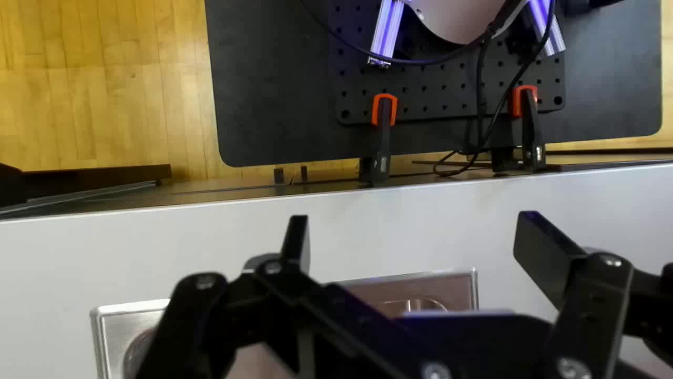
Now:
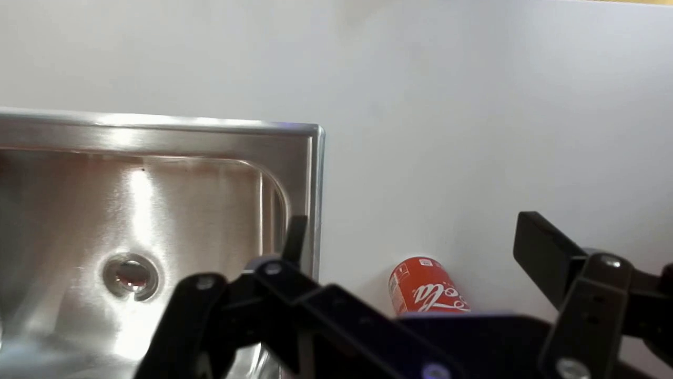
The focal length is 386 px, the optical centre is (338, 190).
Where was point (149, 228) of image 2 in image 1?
hidden
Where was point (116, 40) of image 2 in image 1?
[340, 239]
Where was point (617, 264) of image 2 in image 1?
on the gripper
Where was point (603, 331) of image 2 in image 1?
on the gripper
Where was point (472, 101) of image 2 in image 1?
hidden
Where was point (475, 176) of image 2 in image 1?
hidden
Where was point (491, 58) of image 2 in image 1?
[570, 214]
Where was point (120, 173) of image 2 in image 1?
hidden
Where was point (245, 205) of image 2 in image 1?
hidden
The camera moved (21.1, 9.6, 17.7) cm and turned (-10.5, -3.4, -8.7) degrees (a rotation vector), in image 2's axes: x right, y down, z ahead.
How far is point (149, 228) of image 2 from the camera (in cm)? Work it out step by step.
Match in image 1: hidden, so can't triangulate
Depth by eye ≈ 47.3 cm
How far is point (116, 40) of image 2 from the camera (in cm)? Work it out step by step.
Match in image 1: (340, 239)
Lens distortion: small
Without the rotation = (340, 239) rotated by (10.5, 3.4, 8.7) degrees = (361, 170)
Disparity in x = 361 − 116 = 245 px
Pixels from centre = 361 − 338 = 23 px
Depth = (focal length × move right − pixels from centre × move ahead) / disparity = (386 × 21.1 − 23 × 17.7) / 245 = (8144.6 − 407.1) / 245 = 7737.5 / 245 = 31.6 cm
